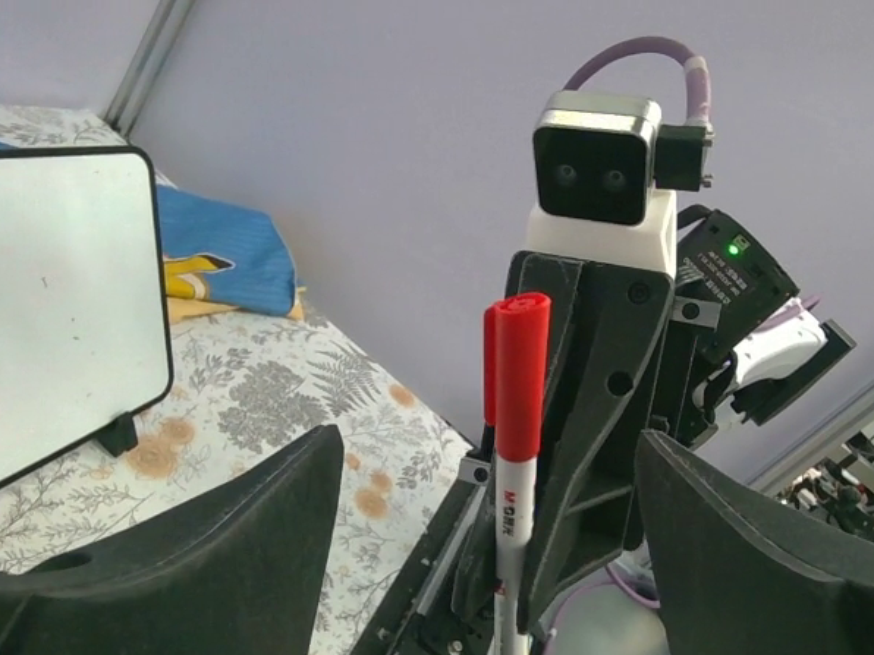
Q: Which half of the photo could be discarded by mistake without losing the whiteboard at (19, 289), left or right?
A: right
Q: Does moving the whiteboard at (19, 289) to the image centre require increasing its x-coordinate?
A: yes
